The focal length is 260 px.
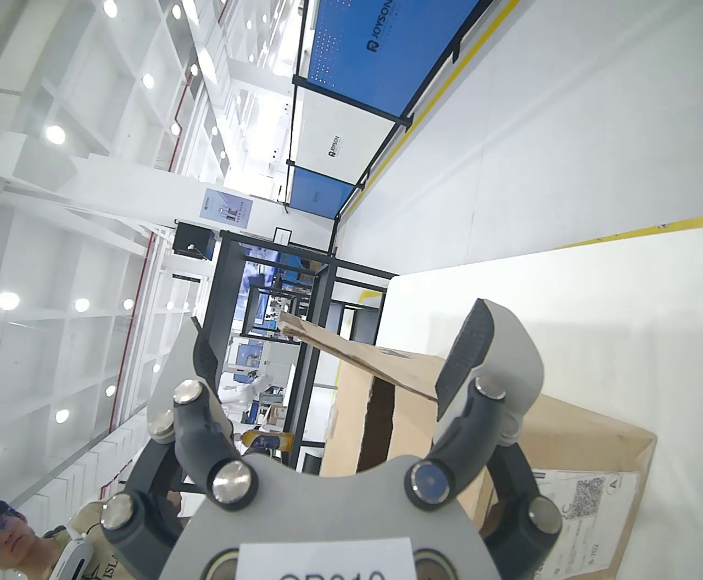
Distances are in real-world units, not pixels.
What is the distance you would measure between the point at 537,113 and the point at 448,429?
4.943ft

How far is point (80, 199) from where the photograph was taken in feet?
10.577

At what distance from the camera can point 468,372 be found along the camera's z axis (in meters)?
0.081

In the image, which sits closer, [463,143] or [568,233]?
[568,233]

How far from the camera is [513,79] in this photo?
4.093 ft

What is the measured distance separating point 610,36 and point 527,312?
1.249 meters

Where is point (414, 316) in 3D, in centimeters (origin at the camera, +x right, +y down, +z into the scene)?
(14.9, 6.8, 58.1)

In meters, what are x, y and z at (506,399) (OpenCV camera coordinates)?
(0.047, 0.033, 0.077)

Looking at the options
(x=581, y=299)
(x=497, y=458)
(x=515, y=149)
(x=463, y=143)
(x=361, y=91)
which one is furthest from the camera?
(x=361, y=91)

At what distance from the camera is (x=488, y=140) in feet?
4.479

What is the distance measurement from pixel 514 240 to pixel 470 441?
4.096ft

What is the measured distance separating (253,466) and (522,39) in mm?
1948

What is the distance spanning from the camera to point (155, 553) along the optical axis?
54 millimetres

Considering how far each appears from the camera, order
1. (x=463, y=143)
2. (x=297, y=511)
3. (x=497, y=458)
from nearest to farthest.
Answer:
(x=297, y=511) → (x=497, y=458) → (x=463, y=143)

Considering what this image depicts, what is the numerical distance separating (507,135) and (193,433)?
161.5 centimetres

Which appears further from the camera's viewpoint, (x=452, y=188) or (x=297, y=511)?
(x=452, y=188)

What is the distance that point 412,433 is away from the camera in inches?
7.89

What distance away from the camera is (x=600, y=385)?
222 millimetres

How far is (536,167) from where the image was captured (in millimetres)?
1050

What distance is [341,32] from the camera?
1782 mm

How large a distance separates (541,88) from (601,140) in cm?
46.7

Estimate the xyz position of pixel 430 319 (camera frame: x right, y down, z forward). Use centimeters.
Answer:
(16.4, 6.7, 52.2)
